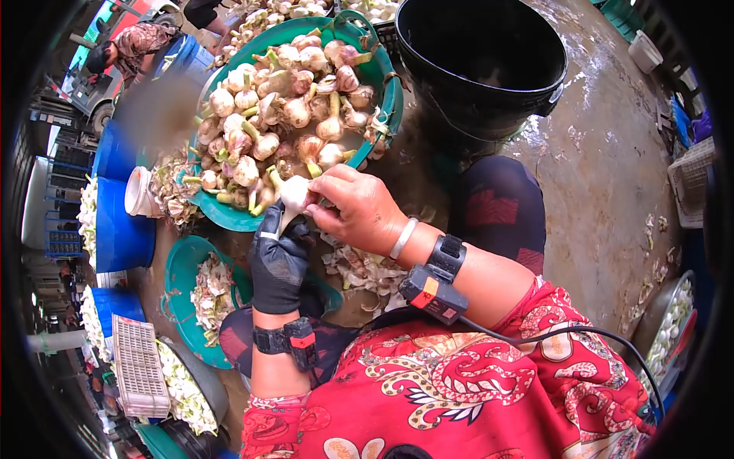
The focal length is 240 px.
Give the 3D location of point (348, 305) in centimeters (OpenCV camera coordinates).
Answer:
(-5.8, 28.0, 74.2)

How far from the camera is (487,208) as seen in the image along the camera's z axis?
257 millimetres

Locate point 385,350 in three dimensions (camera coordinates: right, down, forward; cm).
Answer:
(2.3, 15.0, 24.3)

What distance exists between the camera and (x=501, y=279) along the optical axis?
0.704ft

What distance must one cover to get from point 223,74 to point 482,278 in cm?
74.9

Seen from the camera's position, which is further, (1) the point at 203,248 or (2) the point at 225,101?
(1) the point at 203,248

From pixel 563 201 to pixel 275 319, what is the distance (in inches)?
33.81

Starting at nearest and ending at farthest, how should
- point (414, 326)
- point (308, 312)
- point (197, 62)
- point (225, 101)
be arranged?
point (414, 326)
point (225, 101)
point (308, 312)
point (197, 62)

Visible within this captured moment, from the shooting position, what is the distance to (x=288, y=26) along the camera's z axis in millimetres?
412

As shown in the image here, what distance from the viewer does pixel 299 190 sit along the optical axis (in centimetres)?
27.4

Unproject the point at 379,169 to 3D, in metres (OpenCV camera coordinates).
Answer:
(0.047, -0.168, 0.751)

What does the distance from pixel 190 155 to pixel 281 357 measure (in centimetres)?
55.9

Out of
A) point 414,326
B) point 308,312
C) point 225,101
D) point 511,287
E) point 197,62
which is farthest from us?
point 197,62

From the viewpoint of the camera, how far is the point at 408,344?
0.237 m

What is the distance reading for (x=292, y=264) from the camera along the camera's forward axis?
0.295 meters

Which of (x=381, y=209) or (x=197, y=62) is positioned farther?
(x=197, y=62)

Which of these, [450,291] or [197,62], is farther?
[197,62]

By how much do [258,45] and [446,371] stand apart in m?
0.768

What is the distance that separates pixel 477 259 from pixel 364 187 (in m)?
0.144

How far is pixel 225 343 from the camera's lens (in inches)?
13.24

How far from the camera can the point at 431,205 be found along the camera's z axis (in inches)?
26.97

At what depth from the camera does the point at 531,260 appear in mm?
244

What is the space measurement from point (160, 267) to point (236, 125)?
4.311 ft
